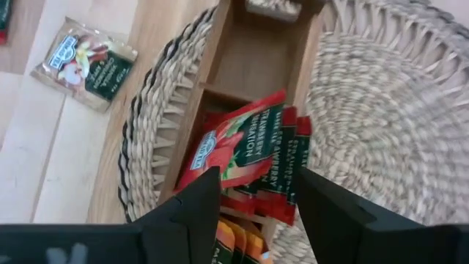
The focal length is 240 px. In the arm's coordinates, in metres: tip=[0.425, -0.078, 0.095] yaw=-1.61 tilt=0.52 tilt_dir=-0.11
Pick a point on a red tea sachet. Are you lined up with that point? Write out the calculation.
Red tea sachet: at (235, 147)
Going straight down, the gripper lands at: (253, 173)
Gap right in the picture ≈ -0.010 m
Gap up in the picture ≈ 0.015 m
Picture right, in the arm's axes = (cos(yaw), sin(yaw)) = (cos(-1.61), sin(-1.61)) = (-0.039, -0.999)
Picture up, in the arm's axes = (-sin(yaw), cos(yaw)) = (0.999, -0.039)
Move = gap right × picture right + gap up × picture up = -0.010 × (-0.039, -0.999) + 0.015 × (0.999, -0.039) = (0.015, 0.009) m
Target = tip + move = (0.425, -0.078) + (0.015, 0.009) = (0.440, -0.069) m
Distance to move = √(0.015² + 0.009²) = 0.017 m
Lined up (within 0.02 m)? 0.017 < 0.02, so yes
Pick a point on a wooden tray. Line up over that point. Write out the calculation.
Wooden tray: at (259, 53)
Going straight down, the gripper lands at: (253, 173)
Gap right in the picture ≈ 0.015 m
Gap up in the picture ≈ 0.107 m
Picture right, in the arm's axes = (cos(yaw), sin(yaw)) = (cos(-1.61), sin(-1.61)) = (-0.039, -0.999)
Picture up, in the arm's axes = (-sin(yaw), cos(yaw)) = (0.999, -0.039)
Move = gap right × picture right + gap up × picture up = 0.015 × (-0.039, -0.999) + 0.107 × (0.999, -0.039) = (0.106, -0.019) m
Target = tip + move = (0.425, -0.078) + (0.106, -0.019) = (0.531, -0.097) m
Distance to move = √(0.106² + (-0.019)²) = 0.108 m
Lined up to begin with (within 0.02 m)? 0.108 ≥ 0.02, so no
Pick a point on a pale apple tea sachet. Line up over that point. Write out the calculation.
Pale apple tea sachet: at (85, 67)
Going straight down, the gripper lands at: (253, 173)
Gap right in the picture ≈ -0.143 m
Gap up in the picture ≈ 0.092 m
Picture right, in the arm's axes = (cos(yaw), sin(yaw)) = (cos(-1.61), sin(-1.61)) = (-0.039, -0.999)
Picture up, in the arm's axes = (-sin(yaw), cos(yaw)) = (0.999, -0.039)
Move = gap right × picture right + gap up × picture up = -0.143 × (-0.039, -0.999) + 0.092 × (0.999, -0.039) = (0.097, 0.139) m
Target = tip + move = (0.425, -0.078) + (0.097, 0.139) = (0.522, 0.061) m
Distance to move = √(0.097² + 0.139²) = 0.169 m
Lined up to begin with (within 0.02 m)? 0.169 ≥ 0.02, so no
